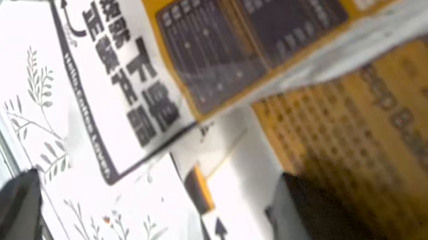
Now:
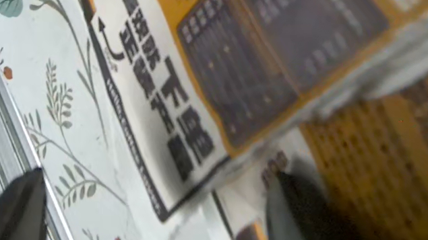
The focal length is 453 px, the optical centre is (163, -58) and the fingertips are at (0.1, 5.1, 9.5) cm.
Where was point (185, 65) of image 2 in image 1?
[159, 45]
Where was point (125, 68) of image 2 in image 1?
[85, 45]
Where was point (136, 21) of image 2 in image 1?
[105, 3]
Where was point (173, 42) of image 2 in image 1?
[149, 25]
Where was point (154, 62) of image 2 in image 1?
[121, 40]
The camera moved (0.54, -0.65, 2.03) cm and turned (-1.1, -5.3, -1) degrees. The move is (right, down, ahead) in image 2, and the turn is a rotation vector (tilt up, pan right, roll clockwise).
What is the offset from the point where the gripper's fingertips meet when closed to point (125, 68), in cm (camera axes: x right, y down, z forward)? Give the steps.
Same point in image 1: (85, 45)
Lens distortion: small
Corrected for the turn = (85, 45) rotated by (1.1, 5.3, 1) degrees = (126, 34)
Disparity in y = 34 - 68 = -34 px
Pixels from centre = 34 - (-58) = 92 px
Depth = (focal length × move down - pixels from centre × move ahead) / disparity = (453 × (-0.65) - 92 × 2.03) / (-34) = (-294.45 - 186.76) / (-34) = -481.21 / (-34) = 14.2 cm
Right of the camera ≈ -1.2 cm
Down from the camera ≈ 3.7 cm
Offset = (right, down, depth) - fingertips = (-1.2, 3.7, 14.2) - (0.1, 5.1, 9.5) = (-1.3, -1.4, 4.7) cm
Between the fingers? no
